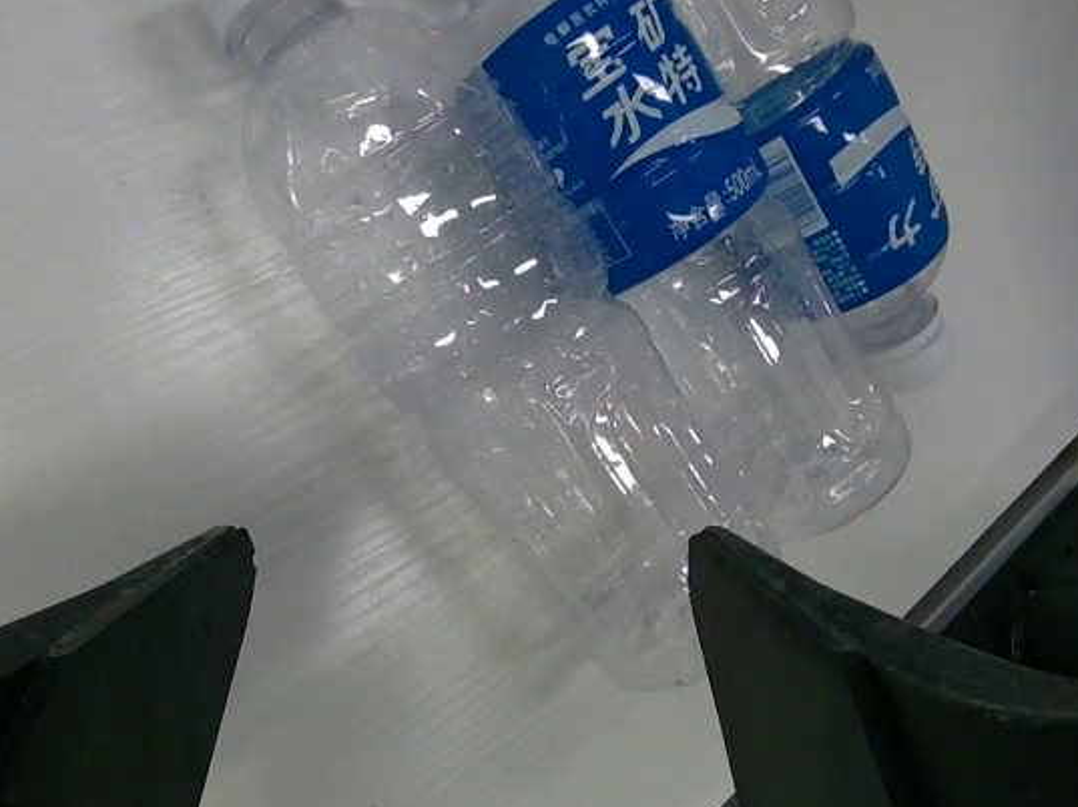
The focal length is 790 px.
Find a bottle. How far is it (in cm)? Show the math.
Pixel: (458, 286)
Opposite edges: (367, 370), (579, 229)
Span in the image = √((579 - 367)² + (370 - 229)²) = 255 px
Real span ≈ 6.7 cm
Depth = focal length × real span / span in the image = 790 × 6.7 / 255 = 20.8 cm
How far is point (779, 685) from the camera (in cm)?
10.4
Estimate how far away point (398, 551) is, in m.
0.214
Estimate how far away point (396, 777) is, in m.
0.212
